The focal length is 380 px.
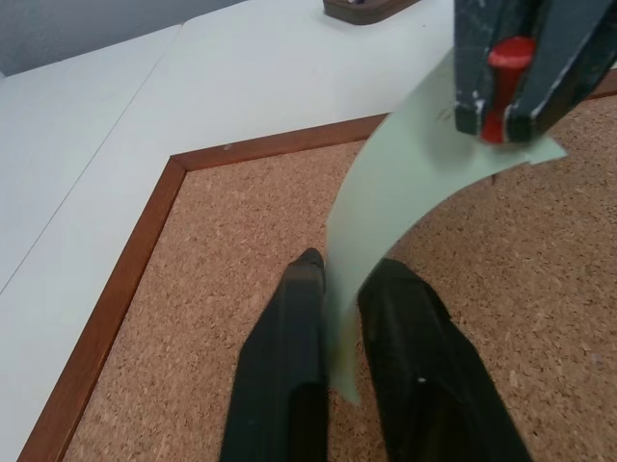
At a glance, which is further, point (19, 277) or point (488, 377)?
point (19, 277)

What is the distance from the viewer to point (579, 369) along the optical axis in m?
0.105

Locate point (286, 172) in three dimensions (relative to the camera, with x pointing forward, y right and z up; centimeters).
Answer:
(20.1, -1.1, 3.2)

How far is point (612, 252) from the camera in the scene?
4.87 inches

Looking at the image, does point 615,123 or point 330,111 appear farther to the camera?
point 330,111

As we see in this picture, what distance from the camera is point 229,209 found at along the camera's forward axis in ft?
0.638

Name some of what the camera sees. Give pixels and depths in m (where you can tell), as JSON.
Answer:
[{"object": "red pushpin", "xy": [508, 60], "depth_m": 0.056}, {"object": "pale green note", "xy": [405, 184]}]

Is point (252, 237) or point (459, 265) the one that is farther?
point (252, 237)

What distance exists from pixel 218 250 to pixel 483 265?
11.3cm

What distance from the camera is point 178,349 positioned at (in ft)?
0.482

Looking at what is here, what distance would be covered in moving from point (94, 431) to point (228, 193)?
0.120m

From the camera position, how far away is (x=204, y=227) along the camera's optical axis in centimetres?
19.1

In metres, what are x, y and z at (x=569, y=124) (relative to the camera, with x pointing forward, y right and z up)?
(0.166, 0.116, 0.049)

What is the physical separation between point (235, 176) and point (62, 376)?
0.406 ft

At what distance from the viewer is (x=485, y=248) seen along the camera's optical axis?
5.44 inches

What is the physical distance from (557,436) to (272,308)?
84mm

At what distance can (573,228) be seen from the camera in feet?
0.437

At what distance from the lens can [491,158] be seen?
64 mm
